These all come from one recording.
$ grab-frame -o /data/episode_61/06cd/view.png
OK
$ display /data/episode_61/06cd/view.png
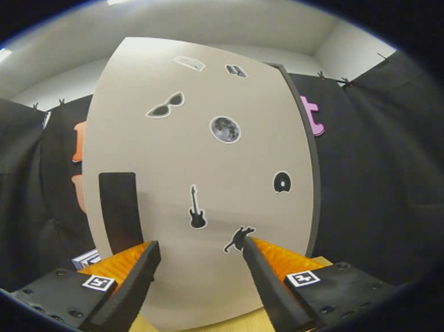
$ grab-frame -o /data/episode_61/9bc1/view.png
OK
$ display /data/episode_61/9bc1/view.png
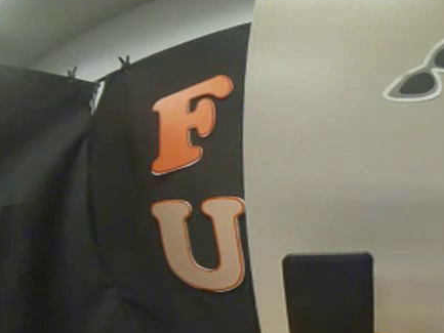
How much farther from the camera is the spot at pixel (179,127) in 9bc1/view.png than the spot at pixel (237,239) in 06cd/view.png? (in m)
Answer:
0.946 meters.
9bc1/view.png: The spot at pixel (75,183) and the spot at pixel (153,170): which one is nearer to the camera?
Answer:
The spot at pixel (153,170).
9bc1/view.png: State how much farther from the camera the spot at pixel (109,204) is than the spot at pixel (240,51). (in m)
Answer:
0.190 meters.
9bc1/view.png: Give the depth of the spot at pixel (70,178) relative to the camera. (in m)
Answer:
1.413 meters.
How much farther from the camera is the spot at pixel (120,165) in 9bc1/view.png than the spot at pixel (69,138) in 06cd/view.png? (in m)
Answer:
0.418 meters.
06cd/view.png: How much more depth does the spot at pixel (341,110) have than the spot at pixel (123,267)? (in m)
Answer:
0.766 meters.
